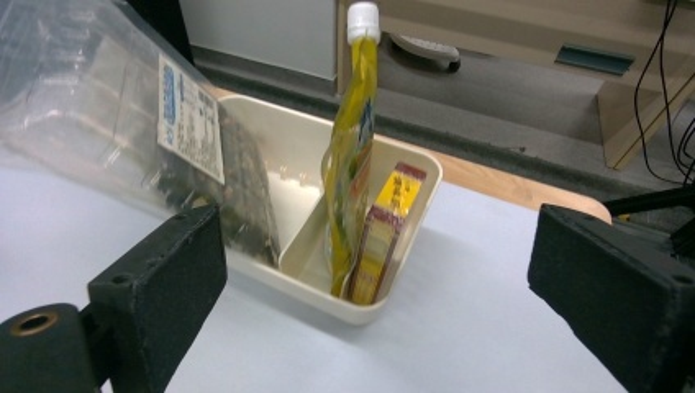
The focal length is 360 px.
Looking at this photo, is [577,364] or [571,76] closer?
[577,364]

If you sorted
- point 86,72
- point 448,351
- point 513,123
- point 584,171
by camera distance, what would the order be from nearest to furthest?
point 86,72, point 448,351, point 584,171, point 513,123

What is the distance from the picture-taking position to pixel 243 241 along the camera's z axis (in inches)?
10.68

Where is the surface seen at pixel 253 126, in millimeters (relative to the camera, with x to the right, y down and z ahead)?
(-100, -74, 381)

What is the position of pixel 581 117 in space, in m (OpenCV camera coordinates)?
(1.034, -0.350, 1.560)

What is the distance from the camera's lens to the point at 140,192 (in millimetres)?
204

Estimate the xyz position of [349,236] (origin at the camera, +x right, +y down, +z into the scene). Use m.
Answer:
(0.002, 0.029, 0.254)

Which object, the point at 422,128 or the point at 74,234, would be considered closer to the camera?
the point at 74,234

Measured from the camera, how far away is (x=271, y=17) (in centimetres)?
145.9

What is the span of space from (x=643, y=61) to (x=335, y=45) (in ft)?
3.41

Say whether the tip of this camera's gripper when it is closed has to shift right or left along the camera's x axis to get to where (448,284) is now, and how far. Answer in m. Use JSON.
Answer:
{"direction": "right", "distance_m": 0.086}

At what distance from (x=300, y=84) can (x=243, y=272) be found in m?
1.44

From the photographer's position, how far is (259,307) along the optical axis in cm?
31.0

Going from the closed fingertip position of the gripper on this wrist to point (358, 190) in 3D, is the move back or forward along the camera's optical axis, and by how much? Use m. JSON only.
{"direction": "forward", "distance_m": 0.138}

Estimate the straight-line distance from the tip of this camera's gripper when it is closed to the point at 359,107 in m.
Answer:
0.11

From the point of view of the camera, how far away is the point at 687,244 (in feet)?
3.48

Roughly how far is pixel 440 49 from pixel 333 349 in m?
1.74

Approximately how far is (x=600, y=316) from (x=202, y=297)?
8.6 centimetres

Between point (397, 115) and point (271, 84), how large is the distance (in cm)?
60.2

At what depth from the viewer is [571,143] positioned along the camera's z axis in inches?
56.33

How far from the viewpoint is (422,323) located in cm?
30.6

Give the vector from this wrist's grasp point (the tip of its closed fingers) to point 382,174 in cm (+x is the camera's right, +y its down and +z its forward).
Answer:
(2.6, -2.8, 23.2)

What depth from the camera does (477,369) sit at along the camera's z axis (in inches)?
11.14

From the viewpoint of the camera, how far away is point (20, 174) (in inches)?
15.96

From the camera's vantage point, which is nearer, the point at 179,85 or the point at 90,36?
the point at 90,36

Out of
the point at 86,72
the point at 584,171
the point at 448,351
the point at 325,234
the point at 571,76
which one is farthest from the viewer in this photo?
the point at 571,76

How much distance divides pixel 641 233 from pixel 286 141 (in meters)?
1.26
